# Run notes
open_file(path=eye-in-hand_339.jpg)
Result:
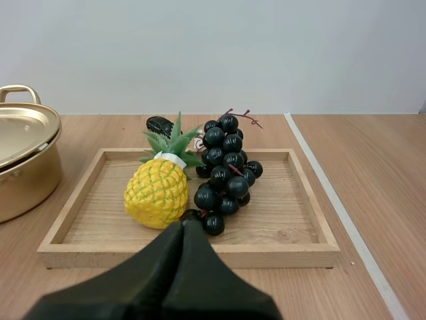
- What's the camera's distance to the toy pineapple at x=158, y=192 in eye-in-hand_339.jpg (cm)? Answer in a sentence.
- Seen from the camera, the toy pineapple at x=158, y=192 in eye-in-hand_339.jpg lies at a depth of 22.5cm.
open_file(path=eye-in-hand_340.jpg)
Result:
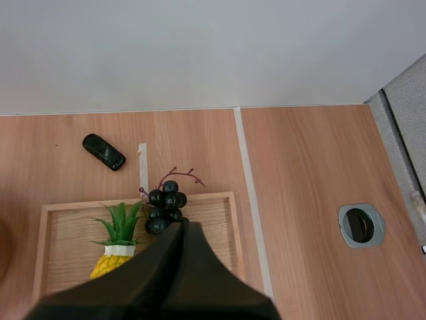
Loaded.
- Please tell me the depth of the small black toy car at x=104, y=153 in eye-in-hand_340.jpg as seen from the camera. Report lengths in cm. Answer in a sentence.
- The z-distance from the camera to the small black toy car at x=104, y=153 in eye-in-hand_340.jpg is 37.8cm.
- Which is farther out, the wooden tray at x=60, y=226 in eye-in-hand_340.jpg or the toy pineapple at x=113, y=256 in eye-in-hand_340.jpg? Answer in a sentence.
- Of the pair the wooden tray at x=60, y=226 in eye-in-hand_340.jpg and the toy pineapple at x=113, y=256 in eye-in-hand_340.jpg, the one farther out is the wooden tray.
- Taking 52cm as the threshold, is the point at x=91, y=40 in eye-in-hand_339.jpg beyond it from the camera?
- no
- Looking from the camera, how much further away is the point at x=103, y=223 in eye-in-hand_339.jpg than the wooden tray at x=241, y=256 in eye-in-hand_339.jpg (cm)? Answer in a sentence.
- The range offset of the point at x=103, y=223 in eye-in-hand_339.jpg beyond the wooden tray at x=241, y=256 in eye-in-hand_339.jpg is 3.8cm.
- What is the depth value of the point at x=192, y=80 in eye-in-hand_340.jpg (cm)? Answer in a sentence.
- The camera sees the point at x=192, y=80 in eye-in-hand_340.jpg at a depth of 37.6cm.
